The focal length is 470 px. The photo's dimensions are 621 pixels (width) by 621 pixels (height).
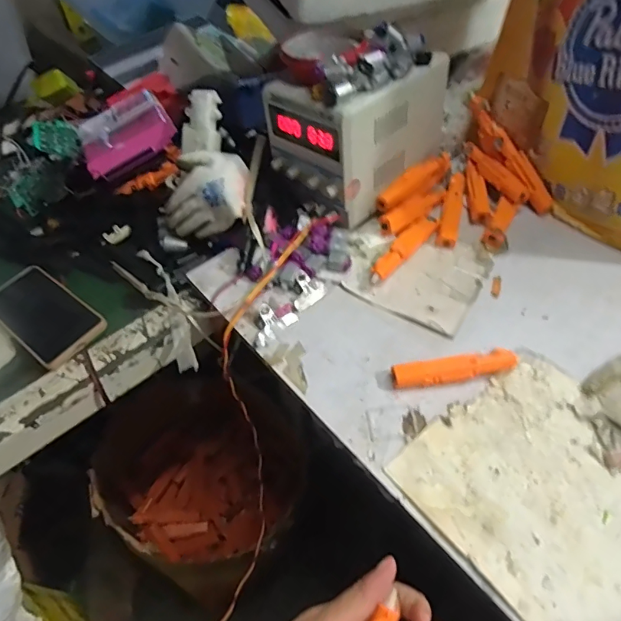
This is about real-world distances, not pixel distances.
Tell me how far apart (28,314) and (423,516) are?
555 mm

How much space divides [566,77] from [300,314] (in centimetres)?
38.4

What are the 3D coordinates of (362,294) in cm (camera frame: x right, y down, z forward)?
(5.9, -1.8, 52.8)

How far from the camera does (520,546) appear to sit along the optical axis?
14.65 inches

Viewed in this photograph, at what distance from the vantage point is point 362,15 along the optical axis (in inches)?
23.39

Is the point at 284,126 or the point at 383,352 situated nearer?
the point at 383,352

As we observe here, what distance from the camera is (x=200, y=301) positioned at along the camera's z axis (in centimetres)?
55.3

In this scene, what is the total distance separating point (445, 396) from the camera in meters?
0.451

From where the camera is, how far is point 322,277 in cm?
54.0

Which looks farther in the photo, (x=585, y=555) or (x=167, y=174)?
(x=167, y=174)

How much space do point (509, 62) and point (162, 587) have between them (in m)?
1.029

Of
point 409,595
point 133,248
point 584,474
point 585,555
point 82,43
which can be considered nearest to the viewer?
point 409,595

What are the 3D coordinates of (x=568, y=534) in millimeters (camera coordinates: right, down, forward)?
(209, 182, 379)

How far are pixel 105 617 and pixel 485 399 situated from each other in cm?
87.7

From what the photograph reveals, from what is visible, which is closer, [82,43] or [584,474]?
[584,474]

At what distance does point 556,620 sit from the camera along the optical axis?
0.344 m

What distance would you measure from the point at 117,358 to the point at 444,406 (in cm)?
34.5

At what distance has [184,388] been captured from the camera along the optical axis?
35.14 inches

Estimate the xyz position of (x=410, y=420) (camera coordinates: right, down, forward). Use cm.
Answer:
(9.4, 10.3, 44.0)

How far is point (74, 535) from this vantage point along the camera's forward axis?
906mm

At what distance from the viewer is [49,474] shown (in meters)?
0.870

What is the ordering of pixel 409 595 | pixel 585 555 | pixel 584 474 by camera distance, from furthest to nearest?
pixel 584 474 > pixel 585 555 > pixel 409 595

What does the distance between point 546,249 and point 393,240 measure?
18.7cm
